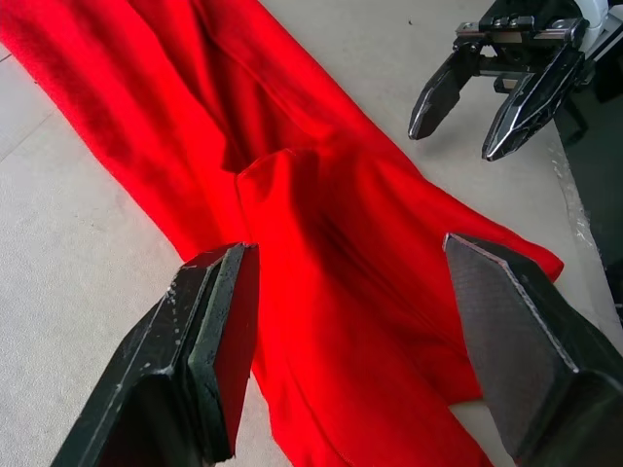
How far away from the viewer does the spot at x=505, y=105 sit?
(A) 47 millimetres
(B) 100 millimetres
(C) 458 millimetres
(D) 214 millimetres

D

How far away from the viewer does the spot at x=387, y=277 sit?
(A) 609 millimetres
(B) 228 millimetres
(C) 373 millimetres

B

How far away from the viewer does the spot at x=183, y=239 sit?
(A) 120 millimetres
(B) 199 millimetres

B

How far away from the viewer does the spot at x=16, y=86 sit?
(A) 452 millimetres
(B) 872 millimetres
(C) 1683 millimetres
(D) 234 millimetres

D

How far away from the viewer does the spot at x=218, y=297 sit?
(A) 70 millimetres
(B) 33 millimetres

A

